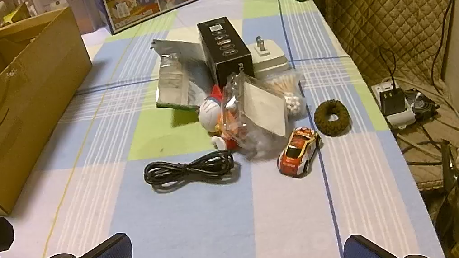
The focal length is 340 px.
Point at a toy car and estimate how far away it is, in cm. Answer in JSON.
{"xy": [300, 152], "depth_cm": 33.9}
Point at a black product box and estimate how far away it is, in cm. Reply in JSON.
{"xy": [224, 52], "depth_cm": 38.3}
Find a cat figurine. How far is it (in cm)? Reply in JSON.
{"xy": [210, 114], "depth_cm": 37.4}
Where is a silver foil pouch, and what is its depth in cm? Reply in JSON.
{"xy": [172, 75], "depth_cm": 42.6}
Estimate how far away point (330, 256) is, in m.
0.277
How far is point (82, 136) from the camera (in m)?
0.439
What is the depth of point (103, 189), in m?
0.365
